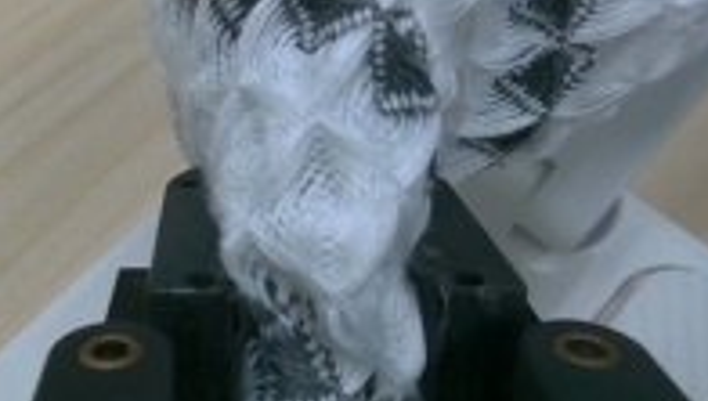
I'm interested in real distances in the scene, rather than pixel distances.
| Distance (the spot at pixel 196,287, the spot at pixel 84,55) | 12.5 centimeters |
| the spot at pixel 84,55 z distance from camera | 18.2 centimeters |
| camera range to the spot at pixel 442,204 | 9.4 centimeters |
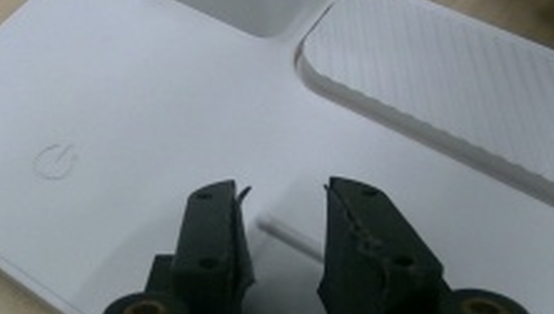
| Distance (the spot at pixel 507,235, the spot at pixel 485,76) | 4.1 centimeters |
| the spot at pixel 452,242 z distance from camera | 11.6 centimeters |
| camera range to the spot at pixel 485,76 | 13.6 centimeters |
